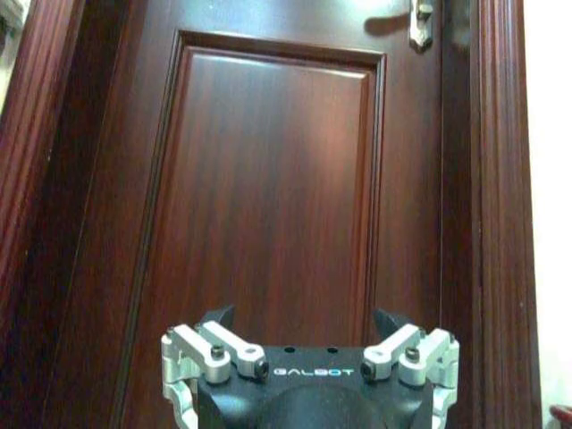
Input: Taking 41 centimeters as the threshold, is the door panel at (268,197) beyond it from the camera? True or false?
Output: true
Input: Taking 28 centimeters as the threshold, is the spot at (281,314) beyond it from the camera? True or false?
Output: true
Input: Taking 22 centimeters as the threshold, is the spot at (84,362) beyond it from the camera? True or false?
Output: true
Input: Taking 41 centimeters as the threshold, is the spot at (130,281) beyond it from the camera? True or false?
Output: true
